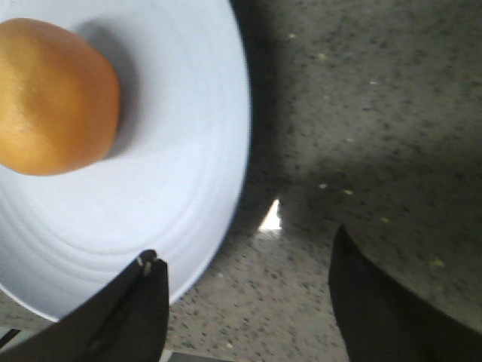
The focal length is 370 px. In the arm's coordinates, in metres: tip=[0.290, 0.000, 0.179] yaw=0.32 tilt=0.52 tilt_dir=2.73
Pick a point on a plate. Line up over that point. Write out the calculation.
Plate: at (163, 194)
Going straight down, the gripper lands at: (300, 235)
Gap right in the image ~ -0.075 m
Gap up in the image ~ 0.019 m
Image right, in the arm's axes = (cos(yaw), sin(yaw)) = (cos(0.32), sin(0.32)) = (0.949, 0.315)
Image up, in the arm's axes = (-sin(yaw), cos(yaw)) = (-0.315, 0.949)
Move = gap right * image right + gap up * image up = -0.075 * (0.949, 0.315) + 0.019 * (-0.315, 0.949) = (-0.077, -0.006) m
Goal = tip + move = (0.290, 0.000) + (-0.077, -0.006) = (0.213, -0.006) m
Length of the move = sqrt((-0.077)**2 + (-0.006)**2) = 0.077 m
Lined up before the move (within 0.02 m)? 0.077 >= 0.02, so no
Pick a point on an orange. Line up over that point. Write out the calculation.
Orange: at (59, 87)
Going straight down, the gripper lands at: (300, 235)
Gap right in the image ~ -0.091 m
Gap up in the image ~ 0.069 m
Image right, in the arm's axes = (cos(yaw), sin(yaw)) = (cos(0.32), sin(0.32)) = (0.949, 0.315)
Image up, in the arm's axes = (-sin(yaw), cos(yaw)) = (-0.315, 0.949)
Move = gap right * image right + gap up * image up = -0.091 * (0.949, 0.315) + 0.069 * (-0.315, 0.949) = (-0.108, 0.037) m
Goal = tip + move = (0.290, 0.000) + (-0.108, 0.037) = (0.182, 0.037) m
Length of the move = sqrt((-0.108)**2 + 0.037**2) = 0.114 m
Lined up before the move (within 0.02 m)? 0.114 >= 0.02, so no
